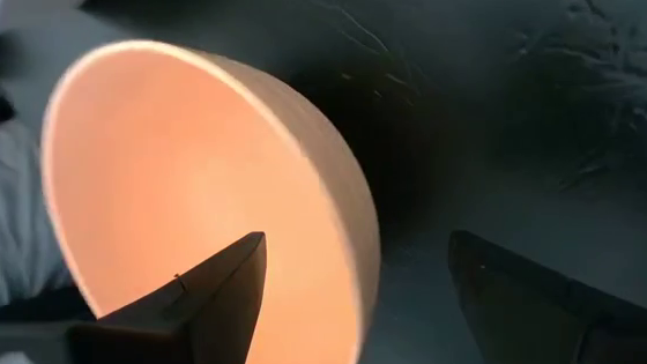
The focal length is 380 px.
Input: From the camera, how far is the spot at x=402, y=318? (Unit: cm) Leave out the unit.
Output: 19.7
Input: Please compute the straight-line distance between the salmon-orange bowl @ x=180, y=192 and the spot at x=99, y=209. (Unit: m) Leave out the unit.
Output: 0.037
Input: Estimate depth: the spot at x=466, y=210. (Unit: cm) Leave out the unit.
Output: 16.2
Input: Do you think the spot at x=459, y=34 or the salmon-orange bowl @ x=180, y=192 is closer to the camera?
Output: spot at x=459, y=34
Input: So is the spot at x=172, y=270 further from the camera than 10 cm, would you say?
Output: yes
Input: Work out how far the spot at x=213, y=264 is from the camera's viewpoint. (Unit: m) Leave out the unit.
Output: 0.081
